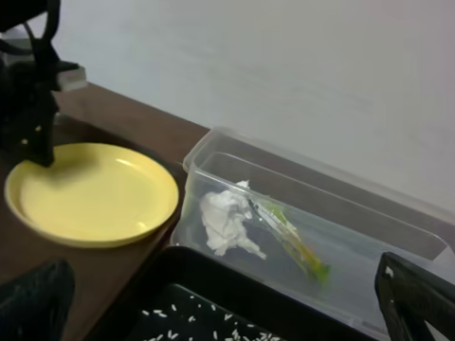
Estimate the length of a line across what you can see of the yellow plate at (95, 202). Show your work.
Real span ~ 18.3 cm
Edge pixels: (5, 195), (177, 195)
Apparent span = 177 - 5 = 172 px
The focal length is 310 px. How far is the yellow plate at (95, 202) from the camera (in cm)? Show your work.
Distance = focal length * real span / apparent span = 310 * 18.3 / 172 = 33.0 cm
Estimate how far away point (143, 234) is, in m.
0.322
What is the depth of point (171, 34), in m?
0.594
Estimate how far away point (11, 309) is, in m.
0.070
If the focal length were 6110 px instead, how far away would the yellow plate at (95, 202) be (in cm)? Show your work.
Distance = focal length * real span / apparent span = 6110 * 18.3 / 172 = 650.1 cm
